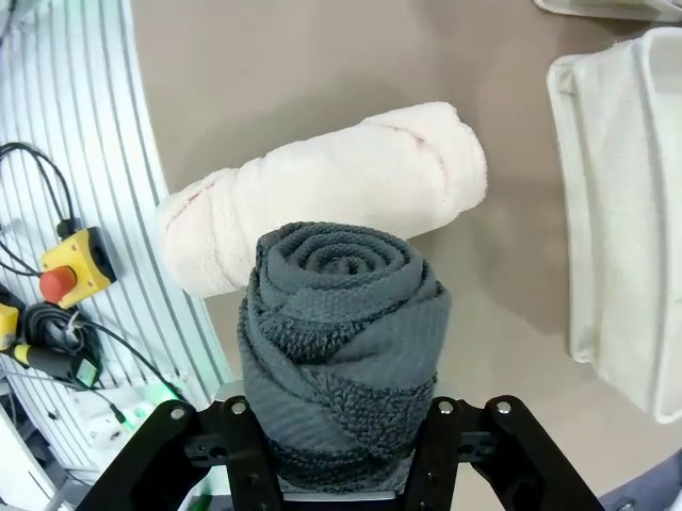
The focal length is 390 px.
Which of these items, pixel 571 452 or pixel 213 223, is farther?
pixel 571 452

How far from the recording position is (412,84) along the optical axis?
0.863 feet

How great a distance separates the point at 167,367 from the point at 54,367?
0.568 feet

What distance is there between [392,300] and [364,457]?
4.4 centimetres

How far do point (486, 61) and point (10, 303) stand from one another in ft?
2.270

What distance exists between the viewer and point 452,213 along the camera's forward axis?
22.6 centimetres

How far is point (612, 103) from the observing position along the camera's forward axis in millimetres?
188

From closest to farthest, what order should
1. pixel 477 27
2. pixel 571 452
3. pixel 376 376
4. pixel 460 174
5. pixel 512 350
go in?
pixel 376 376 < pixel 460 174 < pixel 477 27 < pixel 512 350 < pixel 571 452

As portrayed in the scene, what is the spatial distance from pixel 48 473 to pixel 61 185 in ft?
1.877

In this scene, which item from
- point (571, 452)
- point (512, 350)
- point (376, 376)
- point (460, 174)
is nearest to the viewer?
point (376, 376)

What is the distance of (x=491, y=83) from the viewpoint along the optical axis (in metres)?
0.261

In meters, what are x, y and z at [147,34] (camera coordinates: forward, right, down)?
(0.248, -0.158, -0.186)

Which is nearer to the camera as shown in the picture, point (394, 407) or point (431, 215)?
point (394, 407)

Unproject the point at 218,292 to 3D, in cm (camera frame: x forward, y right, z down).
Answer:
(24.7, -8.1, 1.9)

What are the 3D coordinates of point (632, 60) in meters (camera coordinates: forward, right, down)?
(0.158, 0.171, -0.119)

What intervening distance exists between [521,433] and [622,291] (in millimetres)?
207

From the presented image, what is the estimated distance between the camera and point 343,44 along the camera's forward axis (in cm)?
25.5

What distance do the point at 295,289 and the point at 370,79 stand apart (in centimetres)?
21.9

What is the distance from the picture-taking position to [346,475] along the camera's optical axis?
97 mm

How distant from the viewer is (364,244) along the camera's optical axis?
0.372ft

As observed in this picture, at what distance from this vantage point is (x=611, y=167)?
0.210 m

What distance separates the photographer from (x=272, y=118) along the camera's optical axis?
0.270m

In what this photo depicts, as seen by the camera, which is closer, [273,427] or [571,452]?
[273,427]
